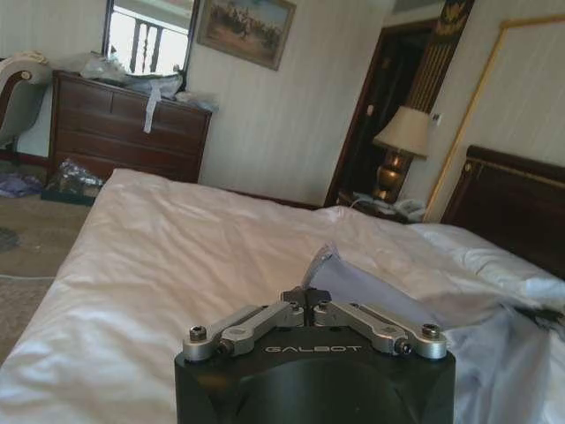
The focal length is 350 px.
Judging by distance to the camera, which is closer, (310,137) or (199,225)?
(199,225)

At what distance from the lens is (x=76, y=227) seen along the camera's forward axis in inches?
89.63

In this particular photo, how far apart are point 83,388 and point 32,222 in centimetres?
209.7

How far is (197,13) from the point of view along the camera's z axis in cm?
305.8

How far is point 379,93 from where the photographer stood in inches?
147.68

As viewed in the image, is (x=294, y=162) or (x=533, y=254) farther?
(x=294, y=162)

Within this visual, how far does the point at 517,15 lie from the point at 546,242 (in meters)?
1.487

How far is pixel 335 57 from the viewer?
142.25 inches

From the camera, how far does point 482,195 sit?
2.213 metres

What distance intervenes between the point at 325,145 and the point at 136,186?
2832 mm

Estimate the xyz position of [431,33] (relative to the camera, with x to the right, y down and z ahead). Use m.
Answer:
(1.276, -1.589, 2.998)

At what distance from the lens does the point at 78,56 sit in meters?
2.645

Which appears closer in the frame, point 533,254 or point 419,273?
point 419,273

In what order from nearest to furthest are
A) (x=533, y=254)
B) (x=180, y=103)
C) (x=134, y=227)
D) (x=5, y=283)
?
(x=134, y=227), (x=5, y=283), (x=533, y=254), (x=180, y=103)

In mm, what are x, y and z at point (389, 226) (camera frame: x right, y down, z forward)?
(553, 54, 1821)

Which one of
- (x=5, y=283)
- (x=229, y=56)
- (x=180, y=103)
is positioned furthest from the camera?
(x=229, y=56)

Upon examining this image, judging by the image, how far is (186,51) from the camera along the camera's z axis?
312.9cm

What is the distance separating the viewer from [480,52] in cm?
244.0

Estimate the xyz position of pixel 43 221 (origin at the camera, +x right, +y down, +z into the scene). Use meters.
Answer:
(-1.555, 0.032, 2.235)

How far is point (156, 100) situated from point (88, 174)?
82.3cm

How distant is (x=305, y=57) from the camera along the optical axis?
3521 mm

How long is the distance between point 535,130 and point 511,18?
32.68 inches

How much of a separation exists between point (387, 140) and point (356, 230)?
119.5 cm
